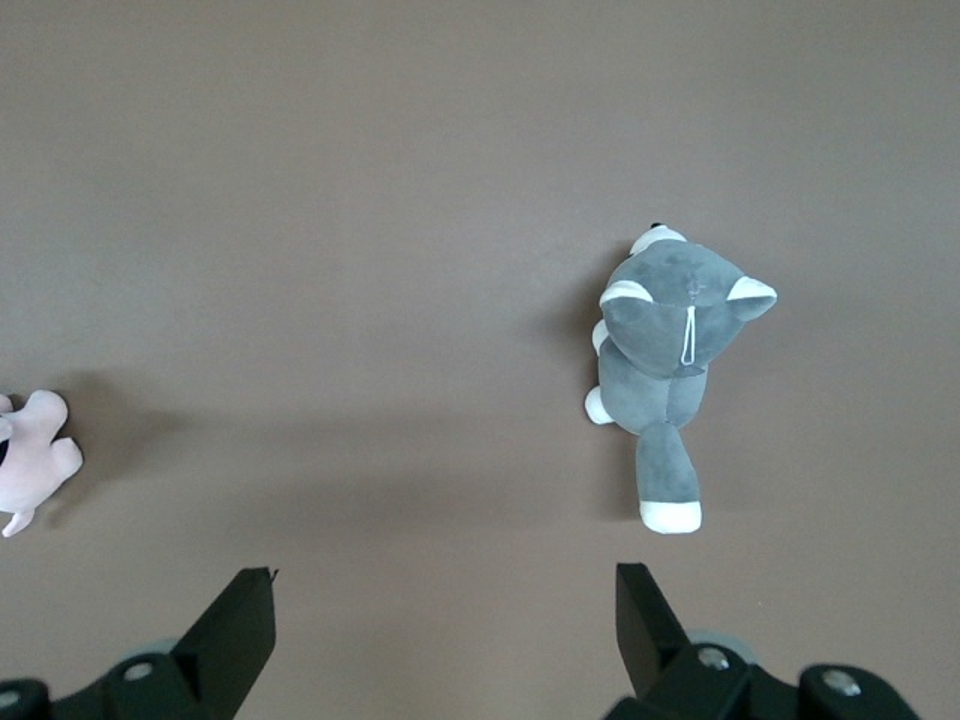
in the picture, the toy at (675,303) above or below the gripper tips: above
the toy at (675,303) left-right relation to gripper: right
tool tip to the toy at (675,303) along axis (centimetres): 30
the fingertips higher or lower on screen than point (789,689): higher
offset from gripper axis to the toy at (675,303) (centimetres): right 16, up 7
